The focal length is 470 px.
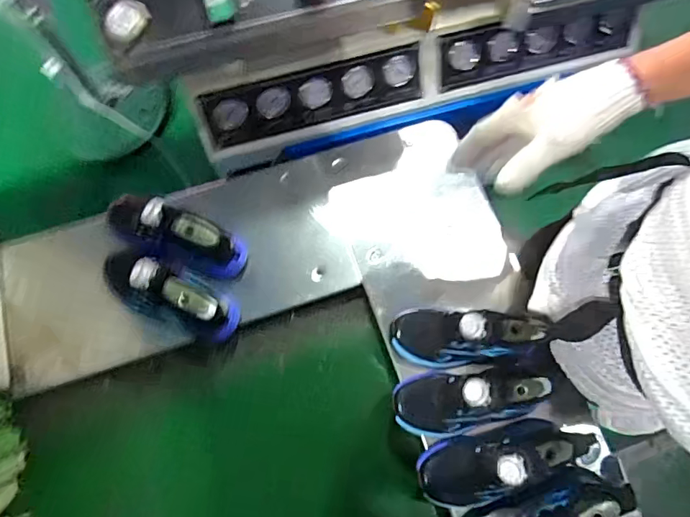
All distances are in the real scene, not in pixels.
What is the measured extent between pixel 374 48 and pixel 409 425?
2.065ft

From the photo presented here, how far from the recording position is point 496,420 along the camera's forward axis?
0.625 m

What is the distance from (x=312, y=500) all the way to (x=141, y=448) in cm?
27.5

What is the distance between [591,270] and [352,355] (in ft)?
1.153

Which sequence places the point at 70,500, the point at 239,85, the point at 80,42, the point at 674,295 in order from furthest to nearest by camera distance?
the point at 80,42
the point at 239,85
the point at 70,500
the point at 674,295

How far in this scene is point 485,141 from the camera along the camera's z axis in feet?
1.603

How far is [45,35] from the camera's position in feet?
4.023

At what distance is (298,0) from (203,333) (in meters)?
0.477

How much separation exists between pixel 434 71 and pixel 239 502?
81.5cm

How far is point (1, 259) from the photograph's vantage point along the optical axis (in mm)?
712

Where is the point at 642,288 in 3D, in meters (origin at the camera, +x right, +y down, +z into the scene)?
(0.264, 0.026, 0.425)

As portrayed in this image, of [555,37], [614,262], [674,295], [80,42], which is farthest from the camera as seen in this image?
[80,42]

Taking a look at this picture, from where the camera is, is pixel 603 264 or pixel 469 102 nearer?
pixel 603 264

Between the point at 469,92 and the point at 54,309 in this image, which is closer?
the point at 54,309

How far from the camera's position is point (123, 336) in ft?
2.427

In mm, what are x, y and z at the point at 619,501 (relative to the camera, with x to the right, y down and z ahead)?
(316, 280, 558)

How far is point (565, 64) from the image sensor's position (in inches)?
37.25

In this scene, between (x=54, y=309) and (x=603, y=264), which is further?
(x=54, y=309)

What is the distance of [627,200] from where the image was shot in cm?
51.8

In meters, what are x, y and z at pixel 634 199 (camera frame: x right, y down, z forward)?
(0.310, -0.064, 0.510)

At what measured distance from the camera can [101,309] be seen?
74.9 cm

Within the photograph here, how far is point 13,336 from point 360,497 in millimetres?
574

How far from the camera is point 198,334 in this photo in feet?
2.281
